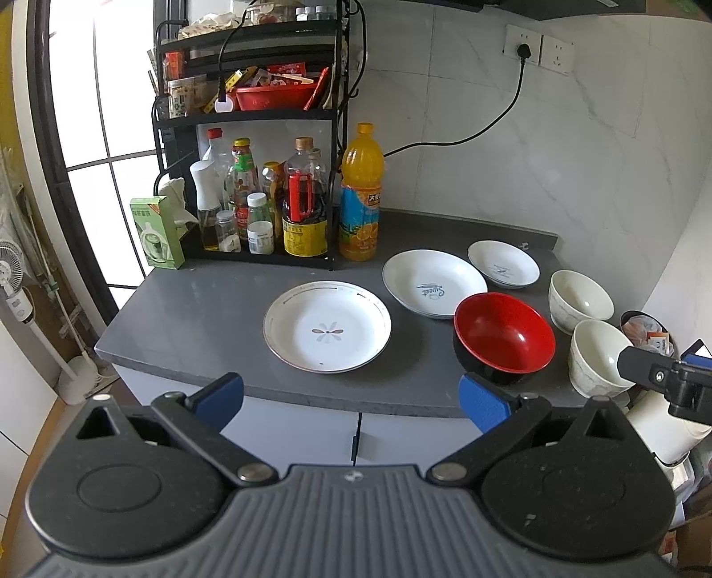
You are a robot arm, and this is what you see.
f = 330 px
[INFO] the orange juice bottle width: 74 millimeters
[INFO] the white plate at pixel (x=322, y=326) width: 205 millimeters
